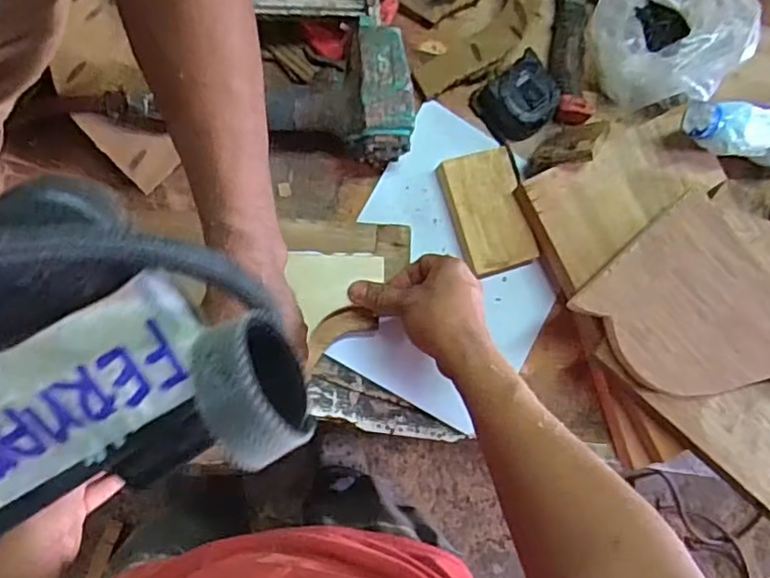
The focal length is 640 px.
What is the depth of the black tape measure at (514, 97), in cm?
65.4
